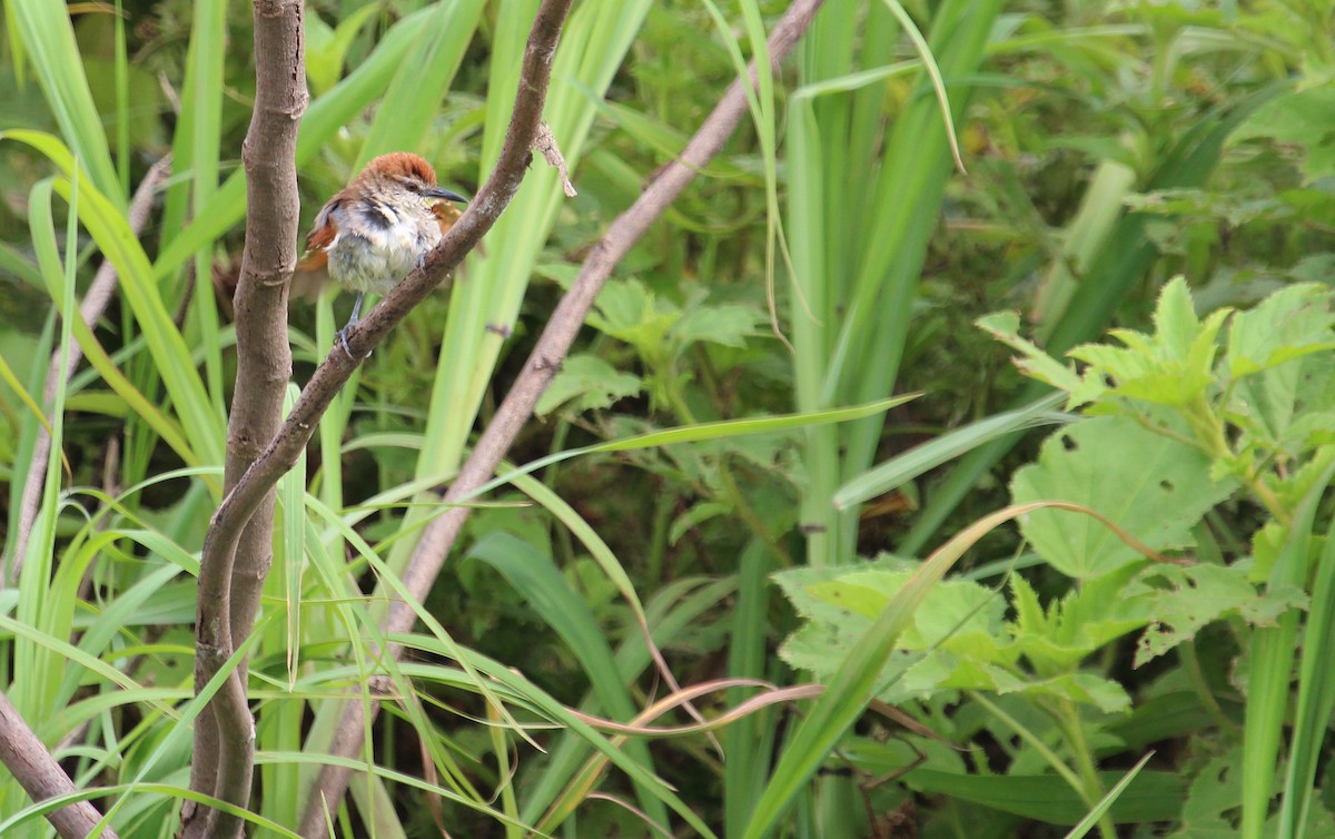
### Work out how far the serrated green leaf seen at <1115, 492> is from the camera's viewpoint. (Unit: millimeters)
857

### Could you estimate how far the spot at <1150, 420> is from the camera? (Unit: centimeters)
85.3

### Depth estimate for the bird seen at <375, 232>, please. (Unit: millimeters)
748

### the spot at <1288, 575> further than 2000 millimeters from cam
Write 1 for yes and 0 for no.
0

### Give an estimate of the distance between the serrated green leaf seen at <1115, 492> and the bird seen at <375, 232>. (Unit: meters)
0.361

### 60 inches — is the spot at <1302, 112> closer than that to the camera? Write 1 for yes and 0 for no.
1

